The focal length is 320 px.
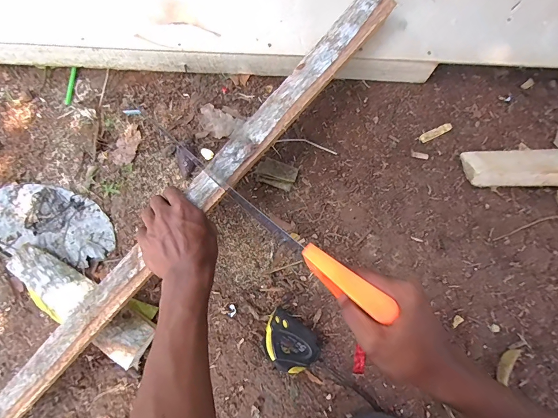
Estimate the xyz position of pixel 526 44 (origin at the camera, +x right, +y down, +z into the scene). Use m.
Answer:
(0.373, -0.249, 0.489)

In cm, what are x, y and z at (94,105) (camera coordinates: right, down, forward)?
(-30.8, -17.2, 54.0)

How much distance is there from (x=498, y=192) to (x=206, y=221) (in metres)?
0.439

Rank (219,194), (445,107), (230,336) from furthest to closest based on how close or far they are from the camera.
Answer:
(445,107)
(230,336)
(219,194)

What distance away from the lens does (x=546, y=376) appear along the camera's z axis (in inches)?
18.22

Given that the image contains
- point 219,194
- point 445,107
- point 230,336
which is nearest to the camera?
point 219,194

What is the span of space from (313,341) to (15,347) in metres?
0.425

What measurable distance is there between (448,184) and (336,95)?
0.226 m

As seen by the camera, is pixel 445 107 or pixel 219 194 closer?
pixel 219 194

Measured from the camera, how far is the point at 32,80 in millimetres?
549

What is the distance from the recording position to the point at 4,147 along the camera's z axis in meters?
0.526

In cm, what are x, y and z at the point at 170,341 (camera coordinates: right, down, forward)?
(-10.2, 12.4, 30.4)

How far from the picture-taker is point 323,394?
0.458m

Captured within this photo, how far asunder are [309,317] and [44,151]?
494 mm

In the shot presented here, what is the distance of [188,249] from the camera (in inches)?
15.23

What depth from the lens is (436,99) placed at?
1.744 feet

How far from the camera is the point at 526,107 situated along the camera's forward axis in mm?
529

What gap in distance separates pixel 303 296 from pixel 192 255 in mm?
186

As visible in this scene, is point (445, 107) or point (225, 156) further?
point (445, 107)

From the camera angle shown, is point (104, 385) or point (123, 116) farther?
point (123, 116)

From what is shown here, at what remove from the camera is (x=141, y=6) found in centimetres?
50.2

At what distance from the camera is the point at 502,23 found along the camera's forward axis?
1.600ft

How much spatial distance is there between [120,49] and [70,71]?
0.417 ft
